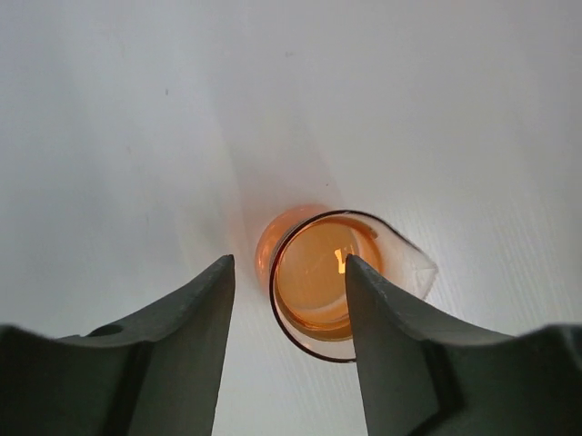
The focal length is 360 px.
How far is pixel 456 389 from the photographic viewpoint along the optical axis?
2.21 inches

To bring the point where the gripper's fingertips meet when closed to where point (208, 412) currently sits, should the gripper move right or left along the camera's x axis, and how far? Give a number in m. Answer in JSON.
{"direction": "left", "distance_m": 0.024}

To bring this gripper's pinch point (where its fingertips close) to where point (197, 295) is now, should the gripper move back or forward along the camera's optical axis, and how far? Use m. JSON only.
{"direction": "back", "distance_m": 0.050}

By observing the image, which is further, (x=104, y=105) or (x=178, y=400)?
(x=104, y=105)

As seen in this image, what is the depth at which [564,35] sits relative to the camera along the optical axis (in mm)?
312

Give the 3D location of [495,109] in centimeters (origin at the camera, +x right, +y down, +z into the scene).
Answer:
(17.5, -9.7, 30.6)

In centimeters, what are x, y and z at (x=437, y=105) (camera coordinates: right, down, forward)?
(12.3, -9.8, 30.2)

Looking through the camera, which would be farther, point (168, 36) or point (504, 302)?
point (504, 302)

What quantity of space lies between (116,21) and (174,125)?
95 millimetres

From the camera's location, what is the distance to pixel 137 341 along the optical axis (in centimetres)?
6.2

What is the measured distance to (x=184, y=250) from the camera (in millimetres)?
282

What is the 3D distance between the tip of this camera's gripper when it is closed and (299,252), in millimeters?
141

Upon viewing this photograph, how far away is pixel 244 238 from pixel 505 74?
267 millimetres

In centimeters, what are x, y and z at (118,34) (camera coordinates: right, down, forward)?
(-14.0, -14.8, 28.0)

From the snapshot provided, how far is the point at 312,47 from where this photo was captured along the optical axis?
29.3 cm

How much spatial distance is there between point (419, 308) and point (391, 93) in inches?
9.85

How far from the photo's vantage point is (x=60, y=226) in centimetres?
27.4

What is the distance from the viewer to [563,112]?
311mm

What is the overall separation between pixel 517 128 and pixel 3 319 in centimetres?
44.8

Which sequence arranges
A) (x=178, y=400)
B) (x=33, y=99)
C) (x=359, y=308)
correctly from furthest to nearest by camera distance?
1. (x=33, y=99)
2. (x=359, y=308)
3. (x=178, y=400)

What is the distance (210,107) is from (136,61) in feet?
0.225

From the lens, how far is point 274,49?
29.0cm

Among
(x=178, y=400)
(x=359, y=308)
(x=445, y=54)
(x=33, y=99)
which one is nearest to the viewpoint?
(x=178, y=400)

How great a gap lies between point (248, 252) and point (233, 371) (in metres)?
0.095

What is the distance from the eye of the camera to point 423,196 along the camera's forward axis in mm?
299

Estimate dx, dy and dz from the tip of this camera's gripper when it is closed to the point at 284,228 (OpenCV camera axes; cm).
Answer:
(-0.6, -1.2, 13.8)
